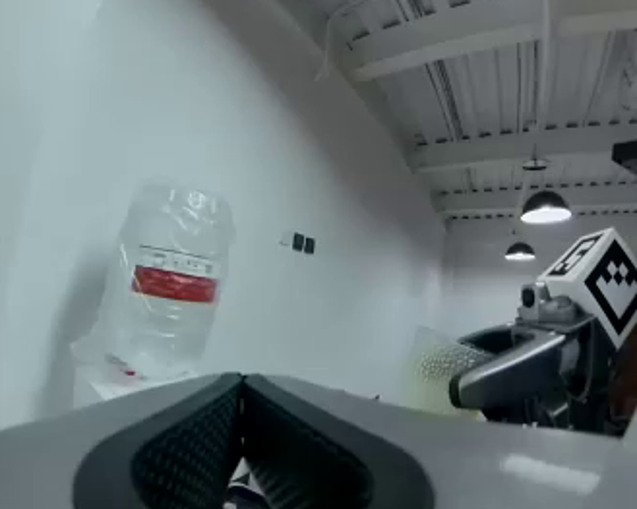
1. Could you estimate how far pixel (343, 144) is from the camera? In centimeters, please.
216.2 centimeters
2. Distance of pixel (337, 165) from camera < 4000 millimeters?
yes
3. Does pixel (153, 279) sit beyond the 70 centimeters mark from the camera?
no
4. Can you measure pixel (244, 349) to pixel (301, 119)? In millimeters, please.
1374 millimeters
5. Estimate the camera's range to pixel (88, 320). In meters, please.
0.716 meters
